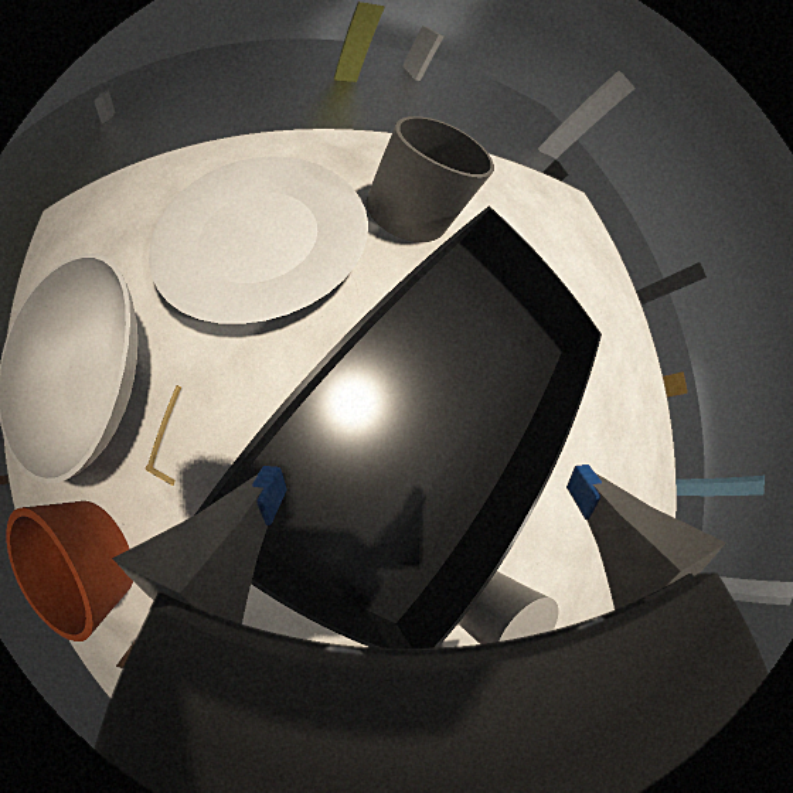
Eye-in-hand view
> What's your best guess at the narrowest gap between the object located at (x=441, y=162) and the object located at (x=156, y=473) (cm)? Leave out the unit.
18.6
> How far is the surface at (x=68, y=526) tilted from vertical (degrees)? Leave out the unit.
4
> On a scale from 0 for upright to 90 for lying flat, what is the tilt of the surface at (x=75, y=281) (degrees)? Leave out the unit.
24
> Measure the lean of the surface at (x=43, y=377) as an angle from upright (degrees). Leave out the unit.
47
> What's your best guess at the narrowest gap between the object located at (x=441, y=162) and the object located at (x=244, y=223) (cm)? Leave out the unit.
1.1
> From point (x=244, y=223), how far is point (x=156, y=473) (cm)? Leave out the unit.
18.0
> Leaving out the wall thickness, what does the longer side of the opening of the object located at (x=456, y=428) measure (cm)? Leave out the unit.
27.6
